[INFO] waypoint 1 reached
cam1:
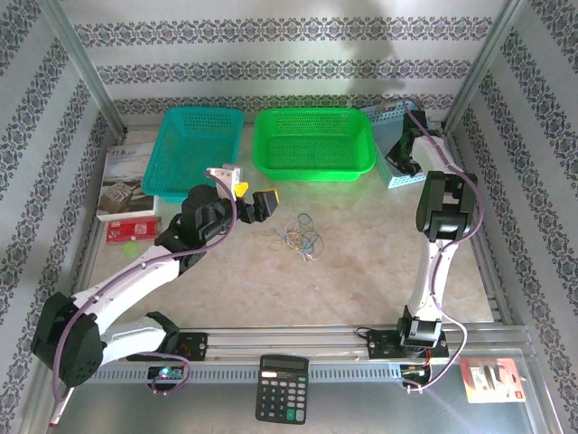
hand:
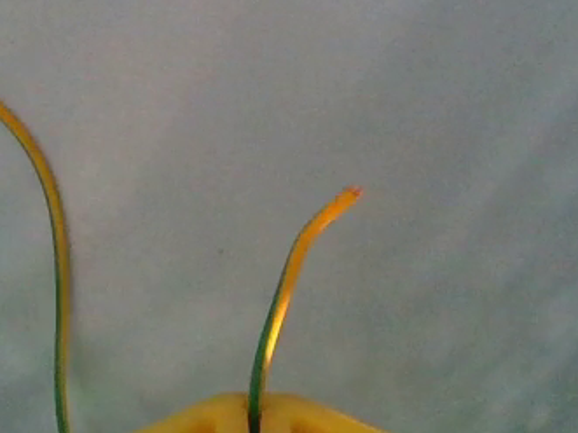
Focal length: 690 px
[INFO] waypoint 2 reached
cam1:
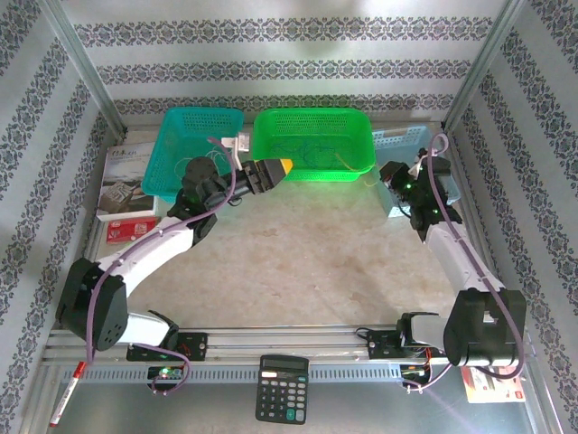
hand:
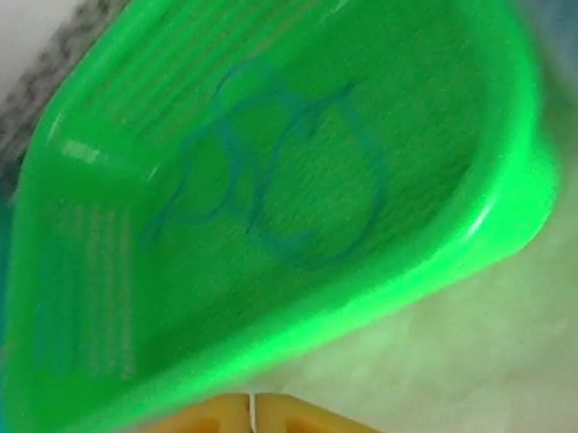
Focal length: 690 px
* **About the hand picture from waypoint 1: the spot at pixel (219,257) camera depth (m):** 0.112
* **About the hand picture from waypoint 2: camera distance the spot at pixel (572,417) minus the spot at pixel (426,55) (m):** -0.092
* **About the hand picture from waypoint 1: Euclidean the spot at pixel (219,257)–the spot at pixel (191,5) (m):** 0.040
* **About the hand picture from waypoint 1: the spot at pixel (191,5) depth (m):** 0.104
